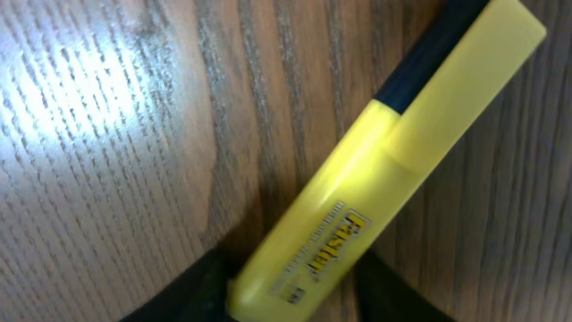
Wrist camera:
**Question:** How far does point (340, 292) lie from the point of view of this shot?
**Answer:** 10.5 cm.

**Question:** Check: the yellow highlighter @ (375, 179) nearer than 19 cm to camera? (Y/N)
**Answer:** Y.

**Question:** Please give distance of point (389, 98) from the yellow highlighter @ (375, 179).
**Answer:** 2.1 cm.

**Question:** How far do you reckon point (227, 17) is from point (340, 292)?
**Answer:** 9.7 cm.

